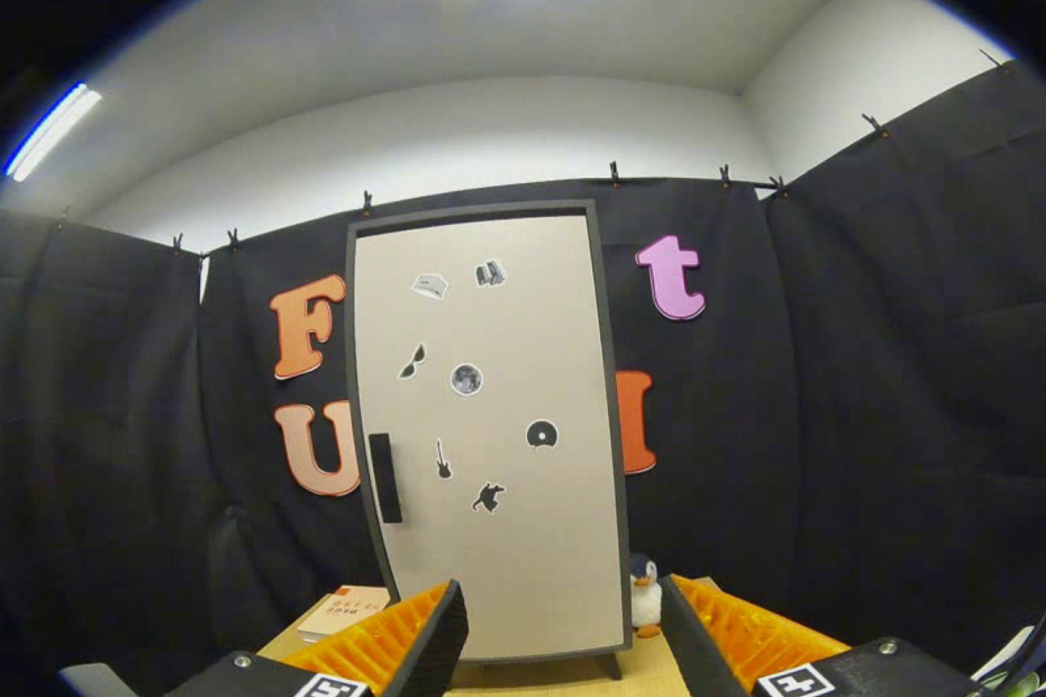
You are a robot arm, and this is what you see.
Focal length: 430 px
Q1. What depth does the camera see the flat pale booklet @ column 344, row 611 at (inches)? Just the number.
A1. 28.8

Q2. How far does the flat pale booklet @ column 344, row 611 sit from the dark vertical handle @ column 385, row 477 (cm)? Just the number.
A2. 54.2

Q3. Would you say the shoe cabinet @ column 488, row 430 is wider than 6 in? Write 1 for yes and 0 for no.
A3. 1

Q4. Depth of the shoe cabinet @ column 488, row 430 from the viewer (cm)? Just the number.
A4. 48.6

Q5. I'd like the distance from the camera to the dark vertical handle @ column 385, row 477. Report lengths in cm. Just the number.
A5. 46.9

